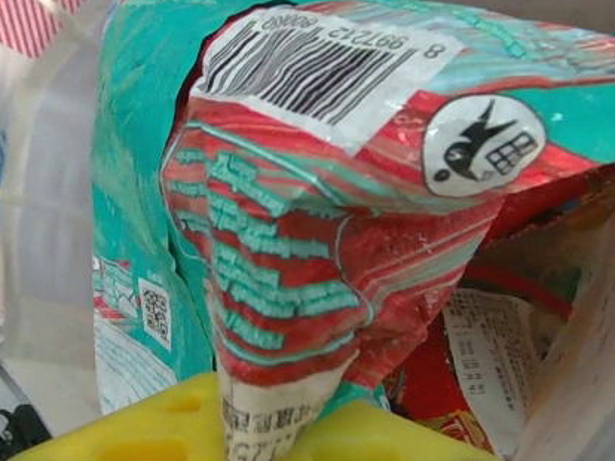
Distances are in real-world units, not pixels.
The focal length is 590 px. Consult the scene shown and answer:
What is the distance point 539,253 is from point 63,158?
23.1 cm

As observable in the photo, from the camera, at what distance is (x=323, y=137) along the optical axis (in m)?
0.065

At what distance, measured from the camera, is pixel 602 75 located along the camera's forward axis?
0.065 m

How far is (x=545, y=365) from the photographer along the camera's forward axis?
28.6 centimetres

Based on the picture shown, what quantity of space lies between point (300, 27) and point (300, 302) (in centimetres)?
3.8

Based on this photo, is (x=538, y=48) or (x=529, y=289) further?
(x=529, y=289)

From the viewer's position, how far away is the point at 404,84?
2.58 inches

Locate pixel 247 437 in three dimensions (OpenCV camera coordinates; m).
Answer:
(-0.007, 0.023, 0.067)

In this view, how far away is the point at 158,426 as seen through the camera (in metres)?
0.073

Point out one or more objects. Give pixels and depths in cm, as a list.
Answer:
- red packet (516,332): 28.6 cm
- teal packet (263,213): 6.3 cm

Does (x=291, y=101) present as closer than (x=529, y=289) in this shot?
Yes

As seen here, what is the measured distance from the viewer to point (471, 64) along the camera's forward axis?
2.59 inches

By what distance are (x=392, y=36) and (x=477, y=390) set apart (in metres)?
0.211

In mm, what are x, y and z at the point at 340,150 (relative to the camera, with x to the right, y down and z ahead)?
(3, -9, 63)

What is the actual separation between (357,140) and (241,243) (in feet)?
0.055

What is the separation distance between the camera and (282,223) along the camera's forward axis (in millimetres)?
63

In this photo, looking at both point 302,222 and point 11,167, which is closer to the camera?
point 302,222

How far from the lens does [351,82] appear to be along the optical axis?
0.224 ft
